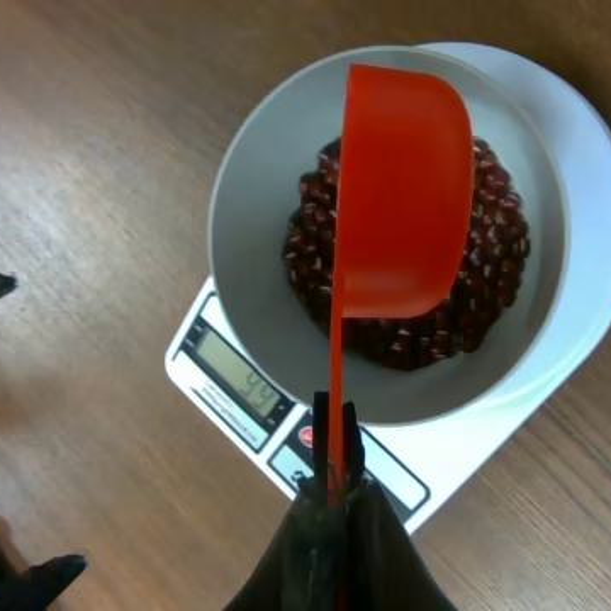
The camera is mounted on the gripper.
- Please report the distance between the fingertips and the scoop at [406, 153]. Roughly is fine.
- Approx. 0.06 m.
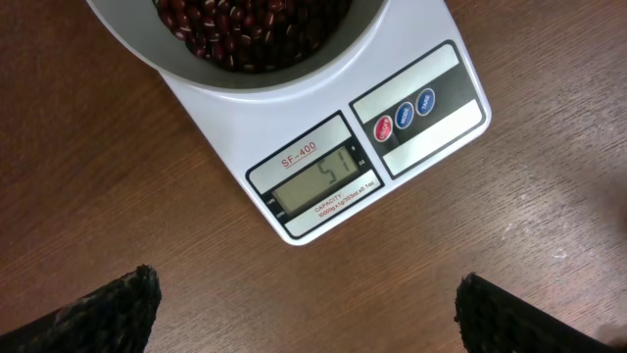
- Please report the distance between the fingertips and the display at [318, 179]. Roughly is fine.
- Approx. 0.11 m.
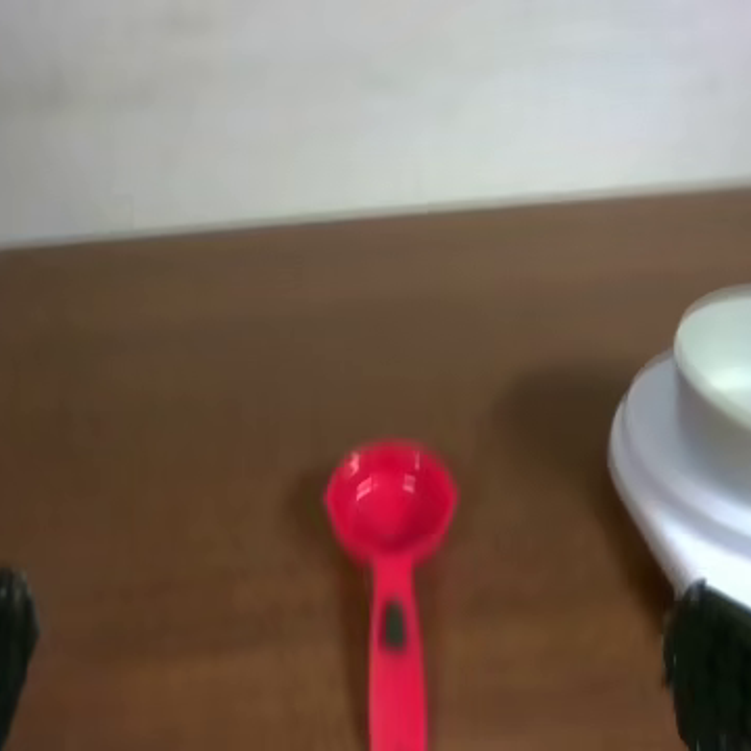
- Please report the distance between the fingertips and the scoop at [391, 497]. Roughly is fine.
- Approx. 0.24 m.
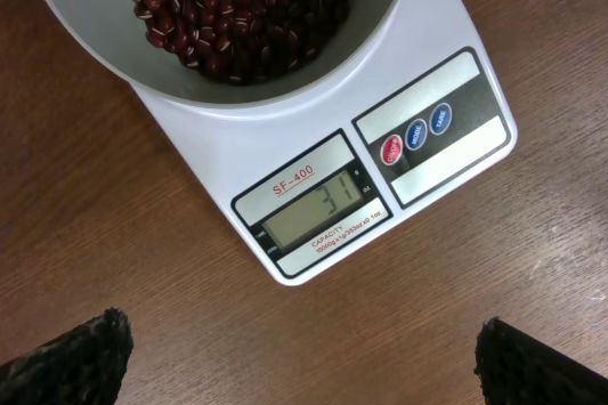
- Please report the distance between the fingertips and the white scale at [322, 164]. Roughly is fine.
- Approx. 0.11 m.
